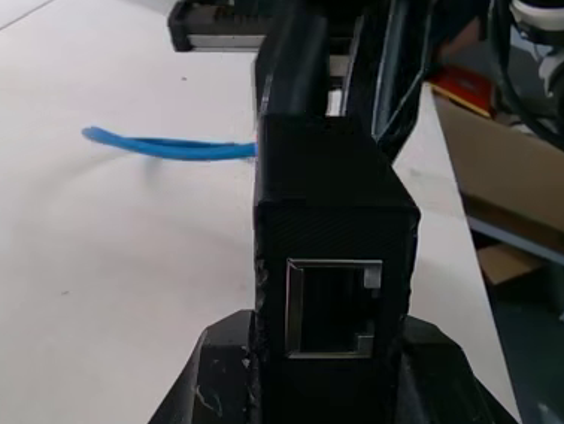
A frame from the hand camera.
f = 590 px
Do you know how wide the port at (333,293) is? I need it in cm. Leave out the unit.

1.2

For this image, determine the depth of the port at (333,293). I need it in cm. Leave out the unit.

7.6

